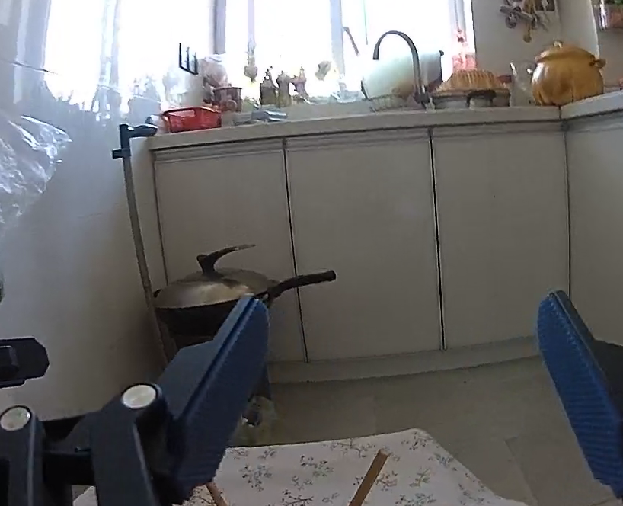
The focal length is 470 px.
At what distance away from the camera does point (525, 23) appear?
5.179 ft

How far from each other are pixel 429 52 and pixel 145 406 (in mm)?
1757

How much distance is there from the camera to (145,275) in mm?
991

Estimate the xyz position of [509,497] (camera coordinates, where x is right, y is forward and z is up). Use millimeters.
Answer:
(356, 780, -501)

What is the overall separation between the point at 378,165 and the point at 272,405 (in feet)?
2.242

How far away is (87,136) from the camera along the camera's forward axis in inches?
37.85

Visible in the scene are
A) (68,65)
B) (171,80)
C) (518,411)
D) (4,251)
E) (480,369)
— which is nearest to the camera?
(4,251)

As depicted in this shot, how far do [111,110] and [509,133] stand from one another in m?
1.066

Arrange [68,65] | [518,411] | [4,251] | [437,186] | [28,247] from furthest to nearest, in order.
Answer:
[437,186] > [518,411] > [68,65] > [28,247] > [4,251]

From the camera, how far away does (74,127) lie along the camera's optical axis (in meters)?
0.903

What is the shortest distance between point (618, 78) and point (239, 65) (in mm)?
1471

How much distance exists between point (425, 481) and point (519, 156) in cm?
97.5

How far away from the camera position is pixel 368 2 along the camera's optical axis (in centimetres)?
175.0

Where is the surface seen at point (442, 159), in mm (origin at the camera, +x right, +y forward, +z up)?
(353, 1222, 252)

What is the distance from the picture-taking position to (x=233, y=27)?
184.7cm

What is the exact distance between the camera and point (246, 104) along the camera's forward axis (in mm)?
1813

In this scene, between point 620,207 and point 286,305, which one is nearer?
point 620,207

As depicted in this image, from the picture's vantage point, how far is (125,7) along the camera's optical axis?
1.077 metres

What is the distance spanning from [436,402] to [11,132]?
3.761 feet

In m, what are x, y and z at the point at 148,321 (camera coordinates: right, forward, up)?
(-0.450, 1.226, -0.194)

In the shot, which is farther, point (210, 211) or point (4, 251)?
point (210, 211)

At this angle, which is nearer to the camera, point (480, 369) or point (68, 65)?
point (68, 65)

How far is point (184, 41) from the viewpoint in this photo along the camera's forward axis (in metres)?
1.538
